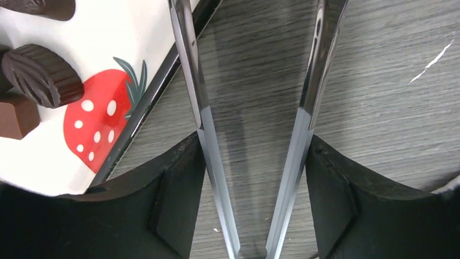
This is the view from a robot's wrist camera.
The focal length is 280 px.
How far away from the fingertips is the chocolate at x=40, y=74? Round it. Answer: 11cm.
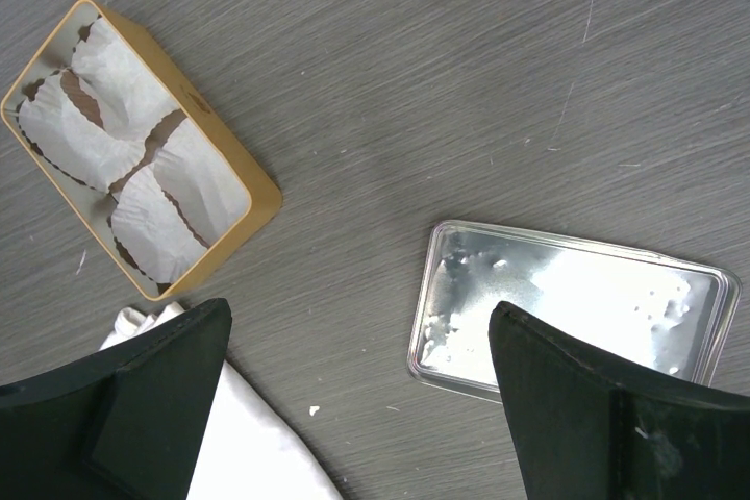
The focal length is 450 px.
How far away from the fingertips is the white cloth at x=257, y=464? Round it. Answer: 27cm.
